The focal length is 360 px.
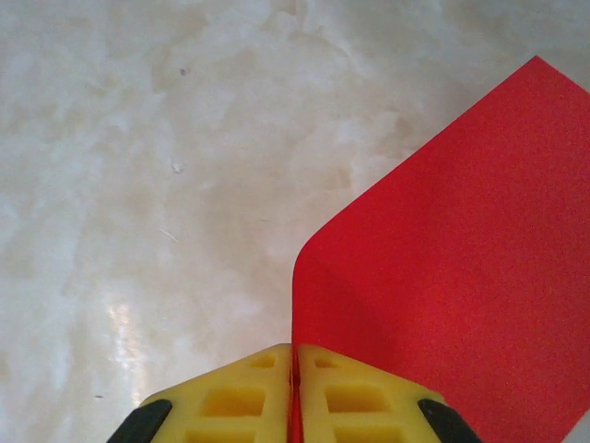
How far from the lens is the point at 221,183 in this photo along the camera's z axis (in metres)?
0.157

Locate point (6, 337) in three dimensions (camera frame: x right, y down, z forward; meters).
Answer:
(-0.111, 0.043, 0.139)

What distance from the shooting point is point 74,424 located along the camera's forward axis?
0.410 feet

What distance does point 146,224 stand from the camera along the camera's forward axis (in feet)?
0.501

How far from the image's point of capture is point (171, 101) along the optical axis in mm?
177

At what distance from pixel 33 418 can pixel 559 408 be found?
0.176 meters

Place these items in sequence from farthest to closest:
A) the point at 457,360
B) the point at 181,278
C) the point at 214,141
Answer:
the point at 214,141 > the point at 181,278 > the point at 457,360

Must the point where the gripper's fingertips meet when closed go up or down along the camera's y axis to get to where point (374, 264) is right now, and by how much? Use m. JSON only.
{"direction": "up", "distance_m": 0.021}

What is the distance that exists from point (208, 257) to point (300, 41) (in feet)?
0.398

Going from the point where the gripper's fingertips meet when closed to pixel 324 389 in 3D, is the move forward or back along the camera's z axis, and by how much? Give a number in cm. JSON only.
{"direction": "back", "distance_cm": 2.6}

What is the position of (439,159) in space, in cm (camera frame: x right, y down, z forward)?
(6.0, -2.7, 15.0)

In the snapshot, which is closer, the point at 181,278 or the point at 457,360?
the point at 457,360

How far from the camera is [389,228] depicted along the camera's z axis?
141 millimetres

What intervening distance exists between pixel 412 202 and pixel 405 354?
0.190ft

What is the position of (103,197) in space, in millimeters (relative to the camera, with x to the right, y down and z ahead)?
(-85, -13, 159)

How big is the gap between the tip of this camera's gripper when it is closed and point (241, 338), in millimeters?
44

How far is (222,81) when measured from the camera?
0.179 metres

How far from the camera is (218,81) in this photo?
18.0 centimetres

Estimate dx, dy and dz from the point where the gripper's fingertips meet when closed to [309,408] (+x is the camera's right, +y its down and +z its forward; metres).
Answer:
(0.002, -0.004, -0.032)

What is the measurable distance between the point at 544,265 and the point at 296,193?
95 millimetres

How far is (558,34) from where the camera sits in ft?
0.570

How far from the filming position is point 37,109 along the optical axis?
18.2 cm

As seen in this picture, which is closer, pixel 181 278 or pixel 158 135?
pixel 181 278

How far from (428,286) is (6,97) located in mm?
224

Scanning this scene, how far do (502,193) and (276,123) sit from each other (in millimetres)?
99

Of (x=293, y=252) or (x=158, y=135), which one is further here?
(x=158, y=135)

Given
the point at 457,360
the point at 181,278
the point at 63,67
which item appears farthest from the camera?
the point at 63,67
